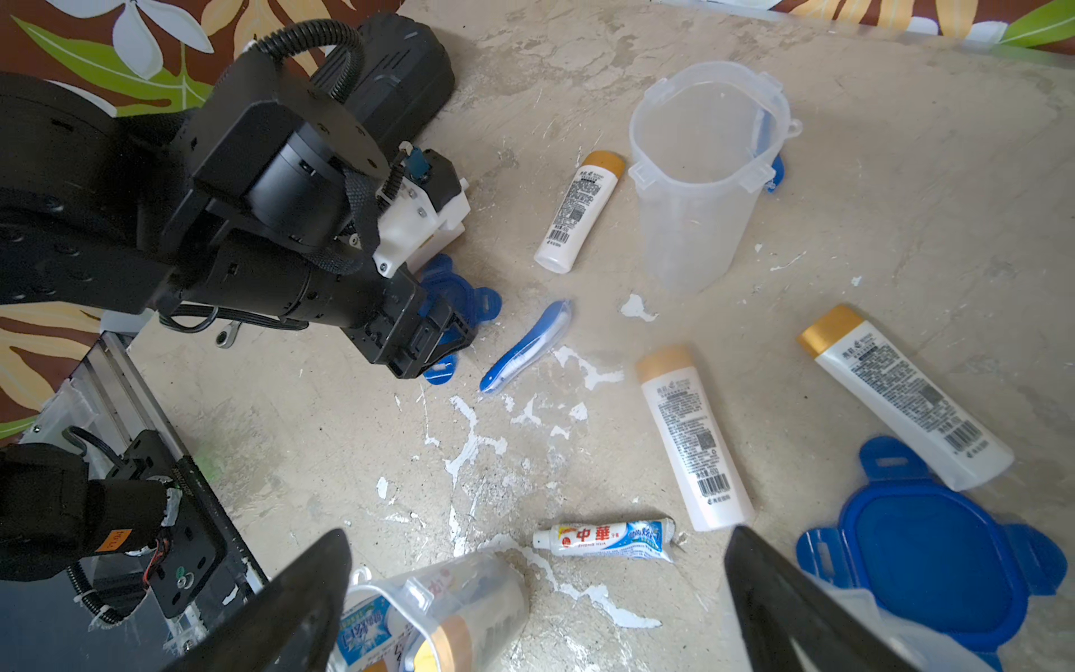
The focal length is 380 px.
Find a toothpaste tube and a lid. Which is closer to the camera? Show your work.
Toothpaste tube: pixel (629, 540), depth ≈ 26.5 cm
Lid: pixel (953, 570), depth ≈ 22.1 cm
Depths: 22.1 < 26.5
Answer: lid
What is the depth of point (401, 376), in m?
0.303
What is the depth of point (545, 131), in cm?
42.6
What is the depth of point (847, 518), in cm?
24.1
